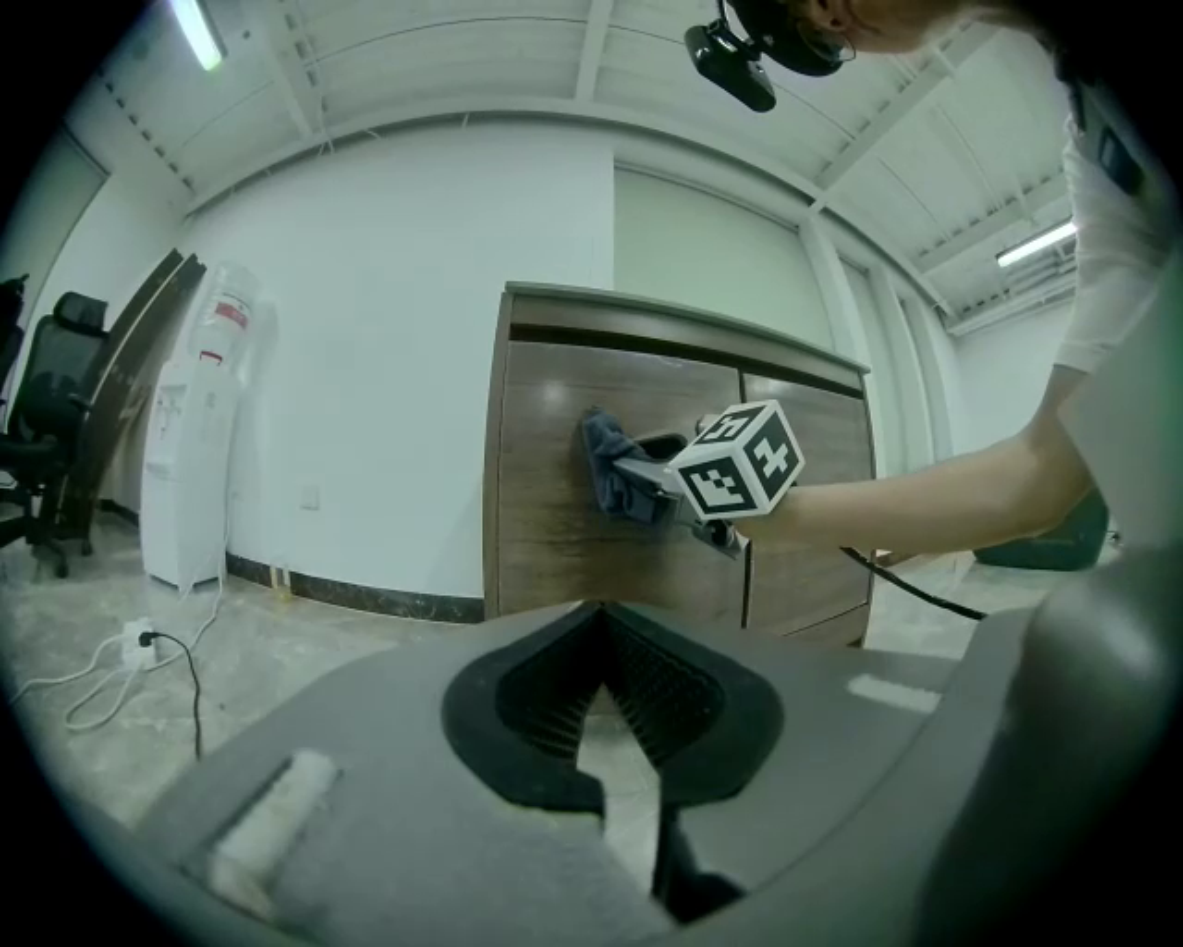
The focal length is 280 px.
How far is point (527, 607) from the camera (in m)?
0.33
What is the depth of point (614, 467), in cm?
33.9
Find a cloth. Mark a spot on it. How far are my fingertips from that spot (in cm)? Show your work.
Where the fingertips would meet: pixel (612, 595), depth ≈ 11.0 cm
Cloth: pixel (631, 498), depth ≈ 33.6 cm
Ahead = object depth − fingertip depth = 33.6 − 11.0 = 22.6 cm
Right of the fingertips ≈ 3.8 cm
Down from the fingertips ≈ -1.5 cm
Total distance = √(ahead² + right² + down²) = √(22.6² + 3.8² + (-1.5)²) = 23.0 cm
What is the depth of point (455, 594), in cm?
76.8
